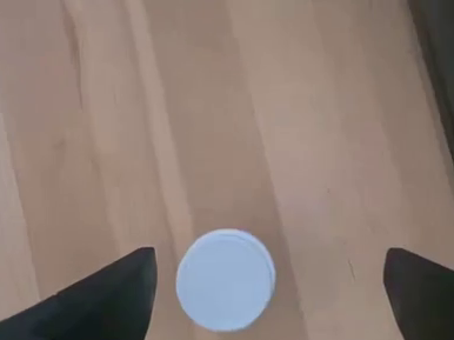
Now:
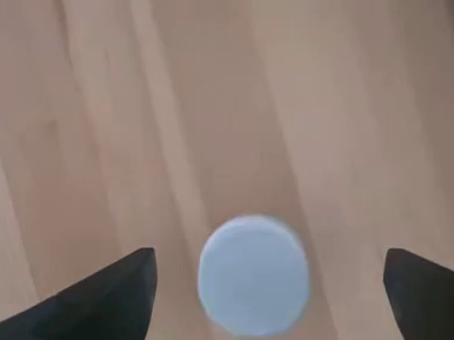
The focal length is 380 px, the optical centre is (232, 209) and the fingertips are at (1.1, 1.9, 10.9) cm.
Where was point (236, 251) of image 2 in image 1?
[210, 256]
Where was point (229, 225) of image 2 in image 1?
[208, 235]
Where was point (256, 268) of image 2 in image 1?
[227, 272]
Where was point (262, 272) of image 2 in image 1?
[232, 275]
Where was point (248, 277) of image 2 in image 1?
[219, 278]
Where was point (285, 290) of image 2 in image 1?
[250, 290]
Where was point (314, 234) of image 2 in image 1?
[291, 248]
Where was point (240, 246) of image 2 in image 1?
[213, 252]
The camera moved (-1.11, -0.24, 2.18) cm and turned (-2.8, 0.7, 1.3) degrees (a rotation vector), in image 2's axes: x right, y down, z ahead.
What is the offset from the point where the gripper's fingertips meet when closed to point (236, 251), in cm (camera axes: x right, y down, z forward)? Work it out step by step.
In image 1: (210, 256)
Lens distortion: small
Without the rotation = (210, 256) rotated by (2.8, -0.7, -1.3) degrees = (206, 238)
Parallax in x = 206 - 236 = -30 px
Pixels from centre = 206 - 232 = -26 px
Depth = (focal length * move right - pixels from centre * move ahead) / parallax = (380 * (-1.11) - (-26) * 2.18) / (-30) = (-421.8 - (-56.68)) / (-30) = -365.12 / (-30) = 12.2 cm
Right of the camera = (x - centre x) * depth / focal length = (236 - 232) * 12.2 / 380 = 0.1 cm
Down from the camera = (y - centre y) * depth / focal length = (251 - 209) * 12.2 / 380 = 1.3 cm
From the fingertips = (right, down, depth) - fingertips = (0.1, 1.3, 12.2) - (1.1, 1.9, 10.9) = (-1.0, -0.6, 1.3) cm
Would the fingertips close on that exact spot? maybe
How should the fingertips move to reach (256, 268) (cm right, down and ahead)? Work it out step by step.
In image 1: (227, 272)
Lens distortion: small
Without the rotation = (227, 272) rotated by (2.8, -0.7, -1.3) degrees = (224, 253)
Parallax in x = 224 - 256 = -32 px
Pixels from centre = 224 - 232 = -8 px
Depth = (focal length * move right - pixels from centre * move ahead) / parallax = (380 * (-1.11) - (-8) * 2.18) / (-32) = (-421.8 - (-17.44)) / (-32) = -404.36 / (-32) = 12.6 cm
Right of the camera = (x - centre x) * depth / focal length = (256 - 232) * 12.6 / 380 = 0.8 cm
Down from the camera = (y - centre y) * depth / focal length = (268 - 209) * 12.6 / 380 = 2.0 cm
From the fingertips = (right, down, depth) - fingertips = (0.8, 2.0, 12.6) - (1.1, 1.9, 10.9) = (-0.3, 0.1, 1.7) cm
Would the fingertips close on that exact spot? no
